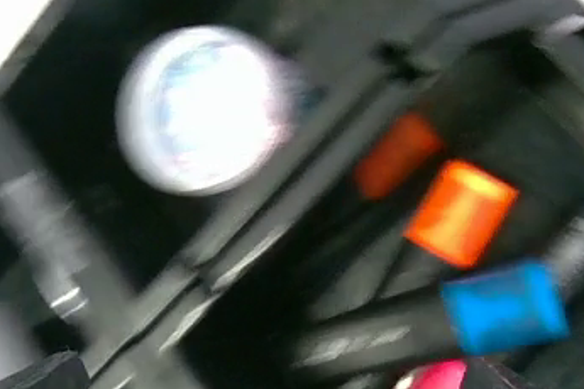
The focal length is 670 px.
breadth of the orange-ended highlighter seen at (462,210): 0.03 meters.
